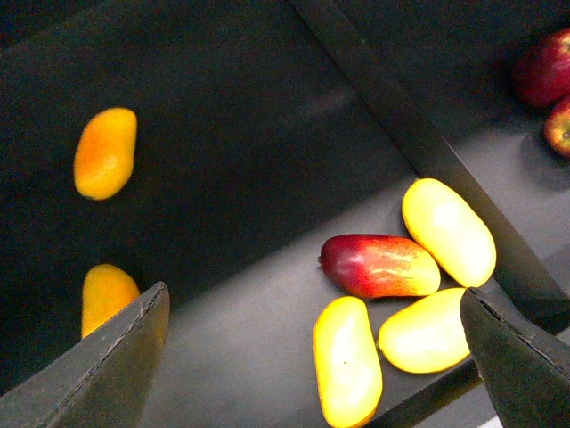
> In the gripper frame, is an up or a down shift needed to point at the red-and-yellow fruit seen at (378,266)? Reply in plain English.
To aim directly at the red-and-yellow fruit seen at (378,266), the end effector must shift, in its own frame, down.
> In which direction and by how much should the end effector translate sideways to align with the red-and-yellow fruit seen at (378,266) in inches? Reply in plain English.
Roughly 3.0 inches to the right for the red-and-yellow fruit seen at (378,266).
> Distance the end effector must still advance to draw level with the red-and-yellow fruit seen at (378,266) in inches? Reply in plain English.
Roughly 7.2 inches ahead of the tips.
